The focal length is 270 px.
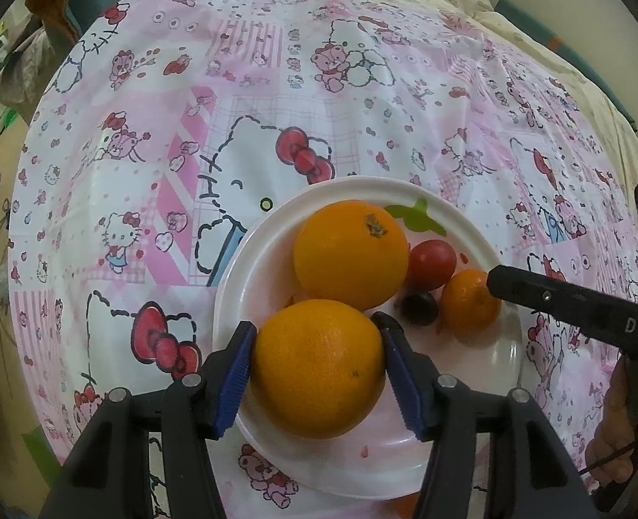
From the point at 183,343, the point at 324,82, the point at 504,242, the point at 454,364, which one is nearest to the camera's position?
the point at 183,343

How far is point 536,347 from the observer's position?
0.501 feet

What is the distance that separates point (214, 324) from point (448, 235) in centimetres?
16.5

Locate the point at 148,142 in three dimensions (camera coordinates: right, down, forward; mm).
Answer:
(-124, -85, 150)

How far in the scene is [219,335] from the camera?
119 millimetres

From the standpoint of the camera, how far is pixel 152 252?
129 millimetres

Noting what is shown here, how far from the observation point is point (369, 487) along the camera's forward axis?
101 mm

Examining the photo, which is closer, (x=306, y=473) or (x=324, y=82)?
(x=306, y=473)

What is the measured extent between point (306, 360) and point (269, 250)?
0.071 m

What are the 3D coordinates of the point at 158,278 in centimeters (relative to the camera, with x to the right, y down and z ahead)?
(-8.7, 1.0, 12.7)

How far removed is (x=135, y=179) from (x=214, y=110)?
0.277 feet

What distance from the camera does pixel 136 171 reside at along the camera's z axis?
0.141 meters

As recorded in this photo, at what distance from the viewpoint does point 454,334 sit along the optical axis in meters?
0.165

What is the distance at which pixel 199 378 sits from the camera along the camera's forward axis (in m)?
0.075

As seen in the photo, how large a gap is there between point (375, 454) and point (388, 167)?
0.657 feet

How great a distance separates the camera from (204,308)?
133 mm

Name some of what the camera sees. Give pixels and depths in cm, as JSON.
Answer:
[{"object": "dark grape", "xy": [418, 308], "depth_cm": 15.4}, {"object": "red tomato", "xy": [433, 261], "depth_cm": 15.8}, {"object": "Hello Kitty cloth", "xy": [142, 200], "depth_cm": 13.6}]
